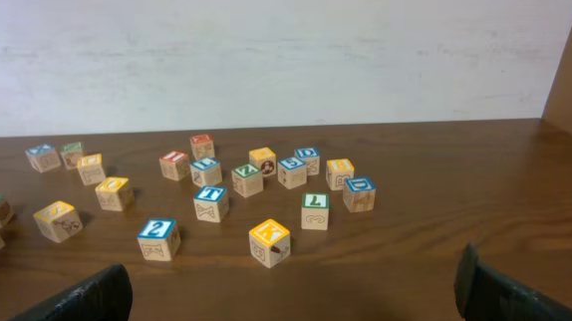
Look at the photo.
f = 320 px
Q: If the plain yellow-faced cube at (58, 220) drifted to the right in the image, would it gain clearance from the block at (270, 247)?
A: no
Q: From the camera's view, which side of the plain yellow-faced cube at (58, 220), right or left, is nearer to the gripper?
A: right
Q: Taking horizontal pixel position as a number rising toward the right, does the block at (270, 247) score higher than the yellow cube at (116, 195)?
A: yes
